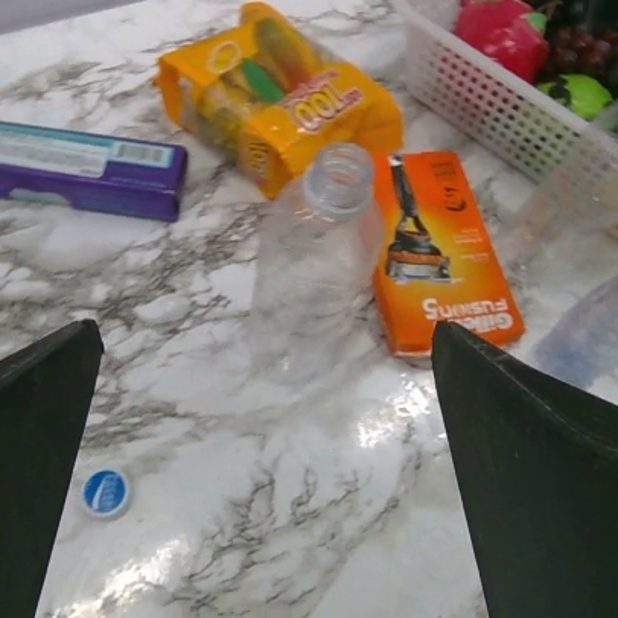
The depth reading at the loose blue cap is 14.0 inches.
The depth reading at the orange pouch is 18.5 inches.
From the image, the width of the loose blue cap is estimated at 1.1 inches.
